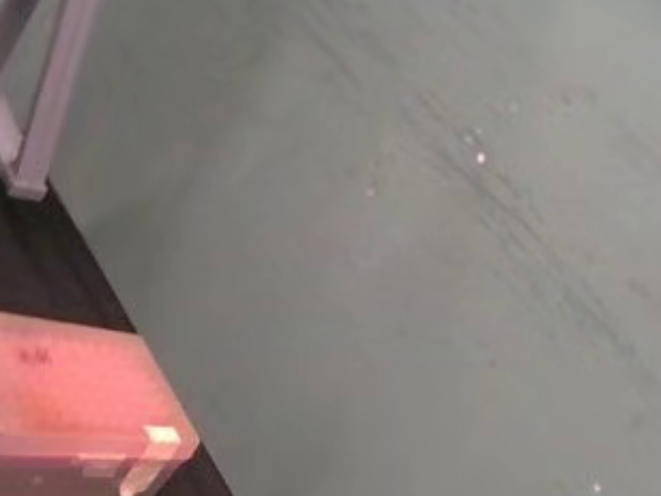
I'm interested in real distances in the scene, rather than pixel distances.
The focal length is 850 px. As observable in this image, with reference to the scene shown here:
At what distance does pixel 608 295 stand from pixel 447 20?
34.3 cm

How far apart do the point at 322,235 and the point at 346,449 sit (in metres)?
0.240

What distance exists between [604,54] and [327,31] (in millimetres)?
339

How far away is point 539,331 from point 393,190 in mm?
227

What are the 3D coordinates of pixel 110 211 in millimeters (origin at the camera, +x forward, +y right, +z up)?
(1206, -310, 50)

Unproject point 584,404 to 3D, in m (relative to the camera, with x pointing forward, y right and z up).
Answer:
(0.740, 0.227, -0.140)

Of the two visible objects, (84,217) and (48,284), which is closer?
(48,284)

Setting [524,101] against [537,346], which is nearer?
[537,346]

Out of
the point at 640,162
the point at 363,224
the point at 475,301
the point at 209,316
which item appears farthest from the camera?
the point at 209,316

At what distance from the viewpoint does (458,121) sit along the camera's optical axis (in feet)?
2.868

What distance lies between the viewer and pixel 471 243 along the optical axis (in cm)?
83.9

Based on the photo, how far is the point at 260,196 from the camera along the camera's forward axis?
40.28 inches

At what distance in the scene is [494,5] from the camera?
0.874 metres

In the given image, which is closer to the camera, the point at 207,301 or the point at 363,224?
the point at 363,224

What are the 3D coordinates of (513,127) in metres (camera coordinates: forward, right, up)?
(0.835, 0.179, 0.115)

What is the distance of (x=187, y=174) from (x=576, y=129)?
521 millimetres

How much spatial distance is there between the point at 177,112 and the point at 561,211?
0.567 metres

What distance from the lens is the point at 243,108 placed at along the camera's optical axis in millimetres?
1066

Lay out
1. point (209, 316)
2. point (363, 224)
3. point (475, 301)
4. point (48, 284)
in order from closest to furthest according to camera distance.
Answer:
point (48, 284)
point (475, 301)
point (363, 224)
point (209, 316)

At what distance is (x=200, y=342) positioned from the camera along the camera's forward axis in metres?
1.050

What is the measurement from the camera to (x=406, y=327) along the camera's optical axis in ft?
2.848

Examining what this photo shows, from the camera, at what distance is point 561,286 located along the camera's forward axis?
77.5 cm

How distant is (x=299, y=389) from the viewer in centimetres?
94.2
